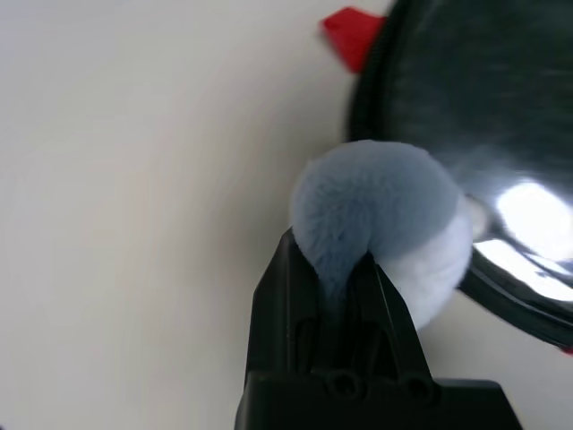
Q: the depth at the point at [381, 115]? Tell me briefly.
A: The estimated depth of the point at [381, 115] from the camera is 7.9 in.
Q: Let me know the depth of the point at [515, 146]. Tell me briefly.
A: Seen from the camera, the point at [515, 146] lies at a depth of 7.3 in.
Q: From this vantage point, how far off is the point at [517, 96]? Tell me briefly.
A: Relative to the camera, the point at [517, 96] sits at a depth of 7.4 in.
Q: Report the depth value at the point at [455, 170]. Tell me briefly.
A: Relative to the camera, the point at [455, 170] sits at a depth of 7.5 in.
